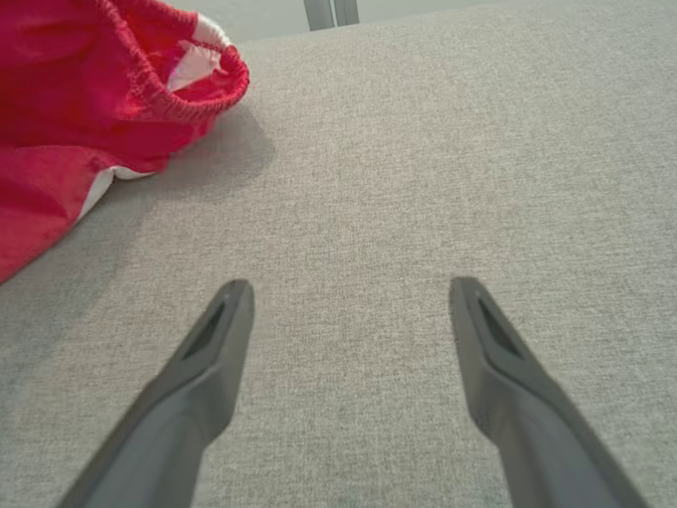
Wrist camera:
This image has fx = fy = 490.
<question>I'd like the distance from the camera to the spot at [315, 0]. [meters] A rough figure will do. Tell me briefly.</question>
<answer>The estimated depth of the spot at [315, 0] from the camera is 0.70m.</answer>
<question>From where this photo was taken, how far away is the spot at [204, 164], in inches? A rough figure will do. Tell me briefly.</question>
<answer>The z-distance from the camera to the spot at [204, 164] is 11in.</answer>
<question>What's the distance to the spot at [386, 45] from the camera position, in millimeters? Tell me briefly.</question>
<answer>The estimated depth of the spot at [386, 45] from the camera is 380mm.</answer>
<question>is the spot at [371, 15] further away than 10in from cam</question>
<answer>yes</answer>
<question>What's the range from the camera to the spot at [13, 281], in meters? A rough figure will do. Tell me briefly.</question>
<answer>The spot at [13, 281] is at a depth of 0.25m.</answer>
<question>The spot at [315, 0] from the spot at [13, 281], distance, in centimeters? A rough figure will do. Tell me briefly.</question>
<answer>The real-world distance between the spot at [315, 0] and the spot at [13, 281] is approximately 60cm.</answer>
